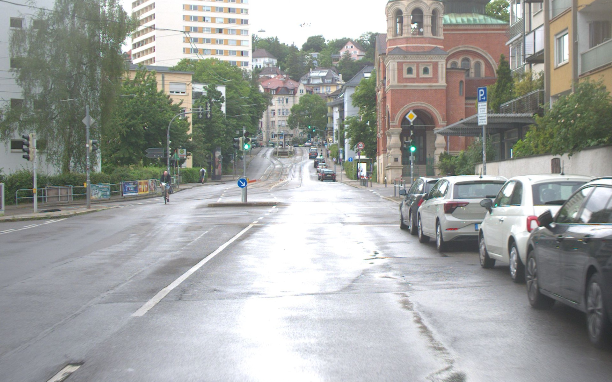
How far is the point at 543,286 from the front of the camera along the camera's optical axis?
12319 millimetres

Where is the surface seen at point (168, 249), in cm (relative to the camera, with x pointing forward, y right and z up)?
(2294, -285, -131)

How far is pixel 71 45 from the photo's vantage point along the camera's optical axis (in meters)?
68.1

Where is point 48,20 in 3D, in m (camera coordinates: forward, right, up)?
(75.37, -17.65, 11.45)

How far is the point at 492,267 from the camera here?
17.3 meters

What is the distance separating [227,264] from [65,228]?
13.9 meters

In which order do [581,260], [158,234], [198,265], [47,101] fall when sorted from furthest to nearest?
[47,101], [158,234], [198,265], [581,260]

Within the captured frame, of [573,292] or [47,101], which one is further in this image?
[47,101]

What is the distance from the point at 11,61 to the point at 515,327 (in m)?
66.5

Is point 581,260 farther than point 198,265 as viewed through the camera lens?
No

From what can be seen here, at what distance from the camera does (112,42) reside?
228 ft

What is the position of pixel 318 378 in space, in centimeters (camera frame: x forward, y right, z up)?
(881, 12, -153)

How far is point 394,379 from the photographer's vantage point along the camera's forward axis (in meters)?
8.88

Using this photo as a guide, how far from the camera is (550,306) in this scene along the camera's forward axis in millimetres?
11846

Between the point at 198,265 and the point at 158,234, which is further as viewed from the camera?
the point at 158,234

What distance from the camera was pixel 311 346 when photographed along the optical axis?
34.0 ft

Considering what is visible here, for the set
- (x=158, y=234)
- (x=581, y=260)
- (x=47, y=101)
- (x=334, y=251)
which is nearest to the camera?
(x=581, y=260)

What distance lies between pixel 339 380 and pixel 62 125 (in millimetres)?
62353

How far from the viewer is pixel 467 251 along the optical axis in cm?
2021

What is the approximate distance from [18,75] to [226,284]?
6141 centimetres

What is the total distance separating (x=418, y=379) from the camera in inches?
348

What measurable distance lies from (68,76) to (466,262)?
51768 mm

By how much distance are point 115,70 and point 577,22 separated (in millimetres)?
35240
